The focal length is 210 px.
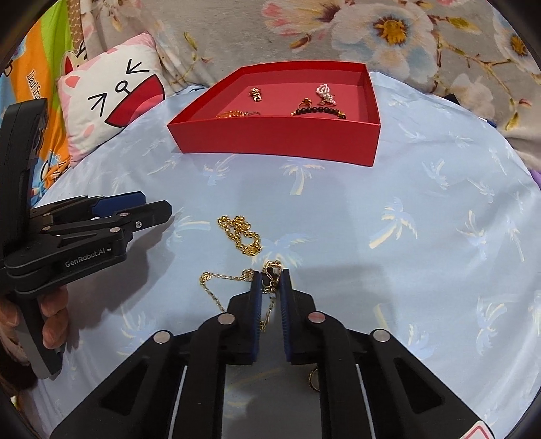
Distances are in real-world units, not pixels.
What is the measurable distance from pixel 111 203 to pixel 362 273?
0.212m

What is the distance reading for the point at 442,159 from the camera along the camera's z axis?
182 mm

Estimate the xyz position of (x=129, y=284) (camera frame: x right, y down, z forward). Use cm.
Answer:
(-11.4, 4.6, 13.6)

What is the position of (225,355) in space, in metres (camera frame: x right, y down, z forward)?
(-0.016, 0.045, 0.063)

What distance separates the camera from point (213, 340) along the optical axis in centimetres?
6.4

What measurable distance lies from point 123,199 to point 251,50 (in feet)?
1.491

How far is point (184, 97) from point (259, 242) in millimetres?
488

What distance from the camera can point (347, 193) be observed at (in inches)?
6.67

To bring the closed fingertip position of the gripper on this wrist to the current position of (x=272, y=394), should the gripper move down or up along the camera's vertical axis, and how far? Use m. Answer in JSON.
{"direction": "down", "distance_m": 0.052}

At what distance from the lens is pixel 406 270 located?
118mm

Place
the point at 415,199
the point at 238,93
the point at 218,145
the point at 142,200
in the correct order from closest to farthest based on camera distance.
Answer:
the point at 415,199 → the point at 142,200 → the point at 218,145 → the point at 238,93

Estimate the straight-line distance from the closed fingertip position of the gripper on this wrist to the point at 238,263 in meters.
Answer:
0.029

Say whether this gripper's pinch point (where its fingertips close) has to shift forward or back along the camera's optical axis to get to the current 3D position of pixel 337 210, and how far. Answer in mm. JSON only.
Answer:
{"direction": "forward", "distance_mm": 30}

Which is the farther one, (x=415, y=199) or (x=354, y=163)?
(x=354, y=163)

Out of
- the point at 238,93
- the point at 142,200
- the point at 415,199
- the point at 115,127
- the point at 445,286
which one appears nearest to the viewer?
the point at 445,286

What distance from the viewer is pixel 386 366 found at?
0.160 ft

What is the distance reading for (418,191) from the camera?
0.161 metres

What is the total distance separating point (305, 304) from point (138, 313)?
0.389 ft

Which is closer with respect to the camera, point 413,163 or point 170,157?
point 413,163

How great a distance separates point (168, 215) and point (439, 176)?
275 mm

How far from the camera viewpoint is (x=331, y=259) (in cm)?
13.4

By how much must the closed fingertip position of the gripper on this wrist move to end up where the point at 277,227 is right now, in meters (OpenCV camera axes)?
(0.003, -0.036, 0.027)

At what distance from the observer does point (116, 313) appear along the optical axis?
120 millimetres

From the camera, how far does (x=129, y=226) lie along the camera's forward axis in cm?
11.7

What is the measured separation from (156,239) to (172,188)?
6.8 cm

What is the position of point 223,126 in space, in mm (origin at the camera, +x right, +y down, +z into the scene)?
(-51, -106, 200)

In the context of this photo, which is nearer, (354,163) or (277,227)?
(277,227)
